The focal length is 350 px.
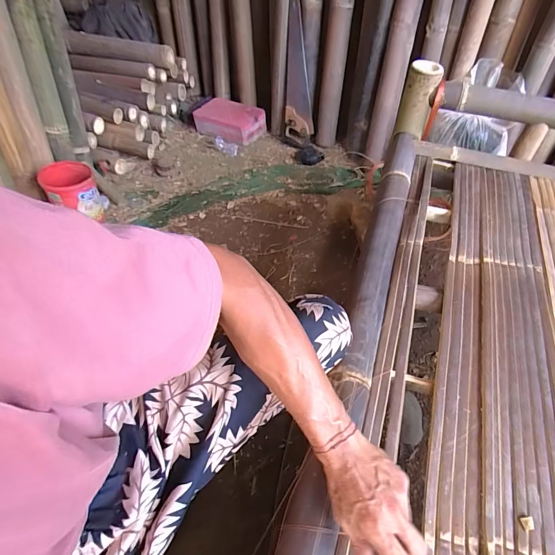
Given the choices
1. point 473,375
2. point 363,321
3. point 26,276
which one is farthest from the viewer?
point 363,321

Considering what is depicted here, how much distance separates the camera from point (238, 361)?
484mm

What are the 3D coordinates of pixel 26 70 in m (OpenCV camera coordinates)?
(-0.684, -0.567, 1.094)

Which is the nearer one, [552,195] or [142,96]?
[552,195]

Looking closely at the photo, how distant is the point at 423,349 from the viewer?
0.91 m

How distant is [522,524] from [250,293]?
0.41 metres

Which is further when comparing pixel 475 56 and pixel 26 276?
pixel 475 56

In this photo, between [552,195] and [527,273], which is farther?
[552,195]

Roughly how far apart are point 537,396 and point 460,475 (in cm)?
17.1

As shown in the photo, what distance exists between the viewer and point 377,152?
4.490ft

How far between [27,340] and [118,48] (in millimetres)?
1683

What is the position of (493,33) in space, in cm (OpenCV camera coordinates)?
(74.4, -83.3, 119.2)

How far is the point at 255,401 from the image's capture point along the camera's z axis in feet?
1.58

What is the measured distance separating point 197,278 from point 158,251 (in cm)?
4.2

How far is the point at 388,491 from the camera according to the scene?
339 millimetres

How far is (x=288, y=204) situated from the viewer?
1.31m

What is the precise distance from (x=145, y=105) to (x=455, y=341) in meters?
1.53

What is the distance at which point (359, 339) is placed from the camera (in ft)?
1.80

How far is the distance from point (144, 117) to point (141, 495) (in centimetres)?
140.2

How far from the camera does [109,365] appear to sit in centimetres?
23.9

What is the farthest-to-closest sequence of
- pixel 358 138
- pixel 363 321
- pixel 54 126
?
pixel 358 138
pixel 54 126
pixel 363 321

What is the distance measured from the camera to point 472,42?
4.047 feet

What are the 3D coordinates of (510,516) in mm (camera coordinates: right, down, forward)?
(276, 283, 376)
